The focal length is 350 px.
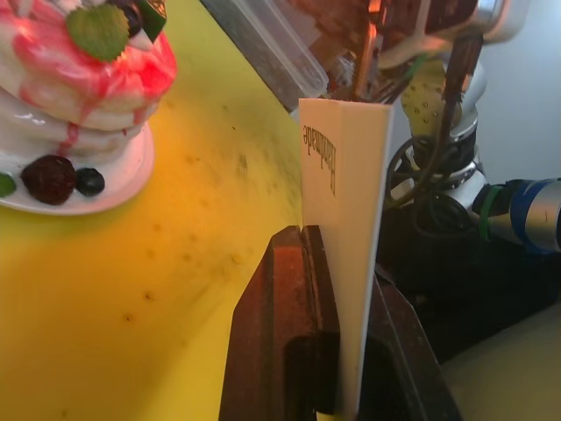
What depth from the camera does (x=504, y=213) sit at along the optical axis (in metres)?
0.318

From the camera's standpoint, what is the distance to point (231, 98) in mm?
345

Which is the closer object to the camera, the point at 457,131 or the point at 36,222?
the point at 36,222

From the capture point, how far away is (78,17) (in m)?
0.120

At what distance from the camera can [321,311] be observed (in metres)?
0.061

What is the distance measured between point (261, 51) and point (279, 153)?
0.177m

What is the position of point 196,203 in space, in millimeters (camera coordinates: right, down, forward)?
(-58, -5, 232)

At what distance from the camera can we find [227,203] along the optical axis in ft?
0.845

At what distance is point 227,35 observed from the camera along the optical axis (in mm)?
426

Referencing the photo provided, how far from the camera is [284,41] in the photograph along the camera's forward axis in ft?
1.749

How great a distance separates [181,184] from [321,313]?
188mm

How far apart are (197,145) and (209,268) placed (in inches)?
4.11

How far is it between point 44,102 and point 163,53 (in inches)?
2.32

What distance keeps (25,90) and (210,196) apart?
0.136 meters

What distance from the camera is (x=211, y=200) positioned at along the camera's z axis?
24.6cm

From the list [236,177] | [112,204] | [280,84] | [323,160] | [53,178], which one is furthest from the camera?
[280,84]

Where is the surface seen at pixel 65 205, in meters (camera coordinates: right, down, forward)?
(-0.093, -0.002, 0.146)

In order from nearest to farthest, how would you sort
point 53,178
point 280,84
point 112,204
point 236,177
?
point 53,178
point 112,204
point 236,177
point 280,84

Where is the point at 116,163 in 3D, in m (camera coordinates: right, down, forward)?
(-0.086, -0.025, 0.177)

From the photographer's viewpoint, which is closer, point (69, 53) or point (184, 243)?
point (69, 53)

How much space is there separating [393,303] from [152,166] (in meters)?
0.168

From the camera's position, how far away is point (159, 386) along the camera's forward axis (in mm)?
149

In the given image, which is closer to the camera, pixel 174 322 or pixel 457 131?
pixel 174 322
